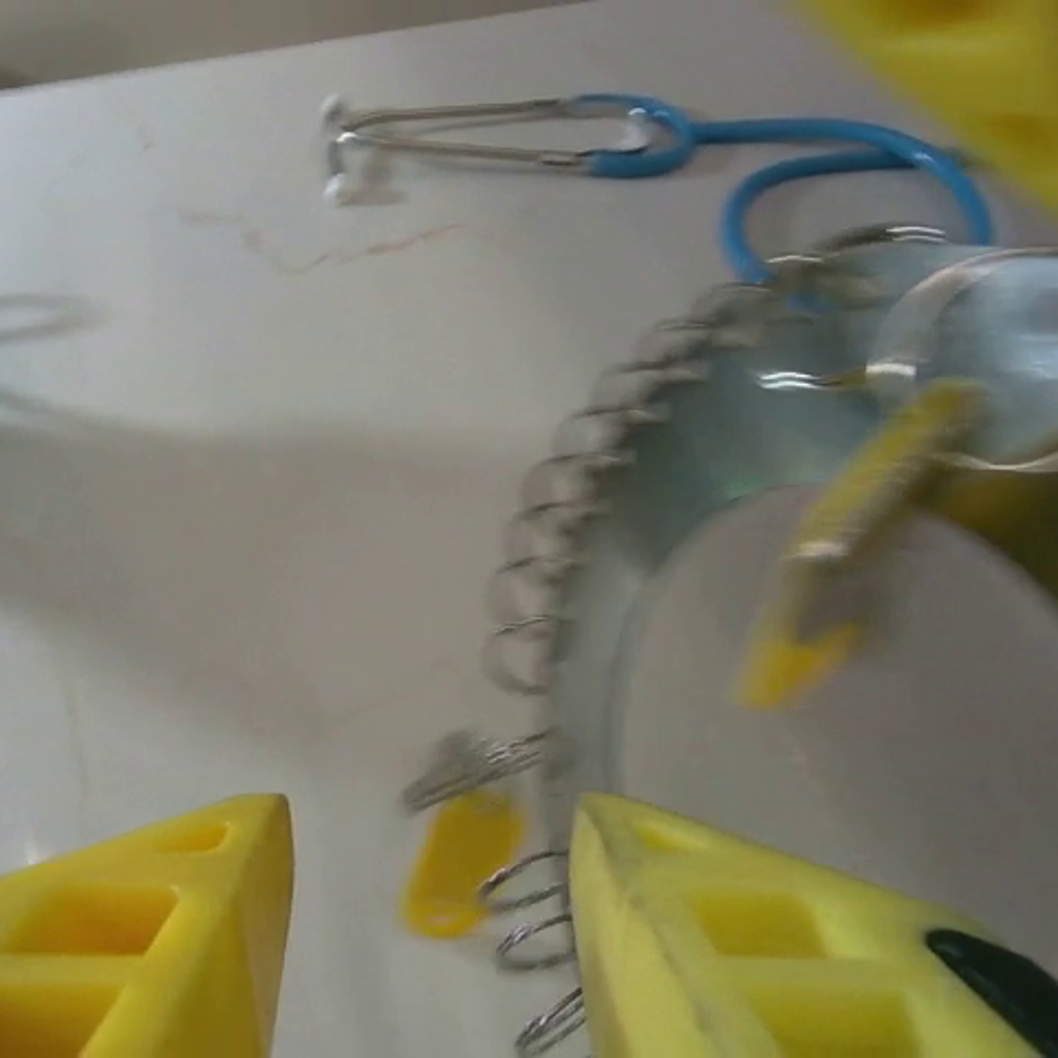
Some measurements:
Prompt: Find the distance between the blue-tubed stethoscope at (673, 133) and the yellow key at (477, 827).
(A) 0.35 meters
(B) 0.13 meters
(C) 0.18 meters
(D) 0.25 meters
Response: A

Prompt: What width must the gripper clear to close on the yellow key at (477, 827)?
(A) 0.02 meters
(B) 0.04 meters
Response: A

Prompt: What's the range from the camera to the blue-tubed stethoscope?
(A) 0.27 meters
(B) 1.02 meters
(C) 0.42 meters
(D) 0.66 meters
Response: C

